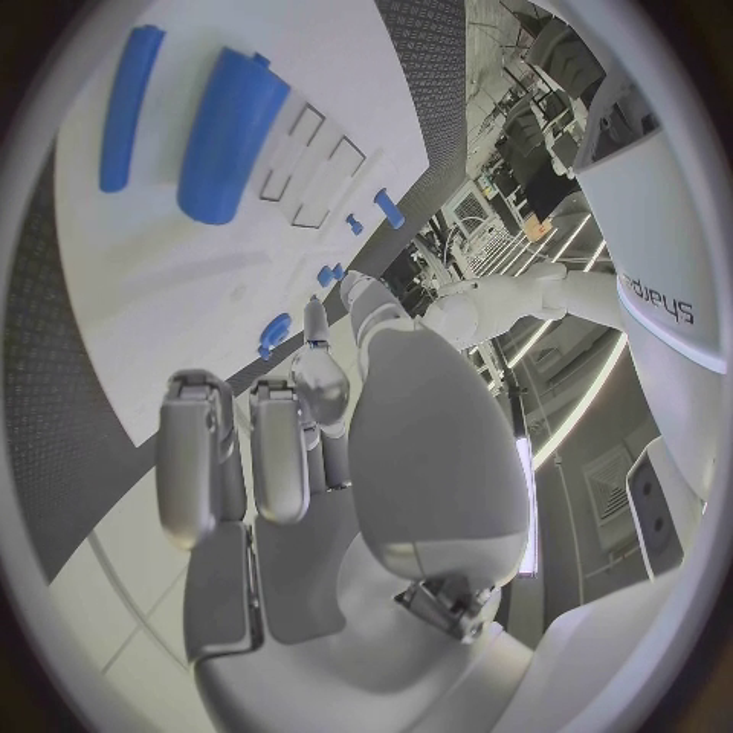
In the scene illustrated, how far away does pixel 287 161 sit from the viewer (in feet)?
0.330

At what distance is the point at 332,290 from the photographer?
43.5cm

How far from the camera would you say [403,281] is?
1740 mm

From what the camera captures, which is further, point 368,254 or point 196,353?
point 368,254

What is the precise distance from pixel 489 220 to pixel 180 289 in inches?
112.26

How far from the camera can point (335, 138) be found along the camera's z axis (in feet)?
0.344

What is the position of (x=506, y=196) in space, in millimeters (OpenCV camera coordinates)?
(2210, -2049, 2255)

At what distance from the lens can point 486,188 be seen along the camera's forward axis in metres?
2.391

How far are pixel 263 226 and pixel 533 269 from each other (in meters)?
0.560

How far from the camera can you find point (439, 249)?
2.404 feet

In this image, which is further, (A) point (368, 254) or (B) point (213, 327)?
(A) point (368, 254)

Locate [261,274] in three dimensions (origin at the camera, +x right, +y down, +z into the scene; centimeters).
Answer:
(-9.9, -7.4, 18.8)

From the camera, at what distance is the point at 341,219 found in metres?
0.217

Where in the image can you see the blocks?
(229, 136)

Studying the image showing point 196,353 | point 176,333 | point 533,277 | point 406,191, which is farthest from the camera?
point 533,277

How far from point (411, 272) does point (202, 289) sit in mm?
1769

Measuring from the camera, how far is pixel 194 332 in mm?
157

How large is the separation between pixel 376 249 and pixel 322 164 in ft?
1.136
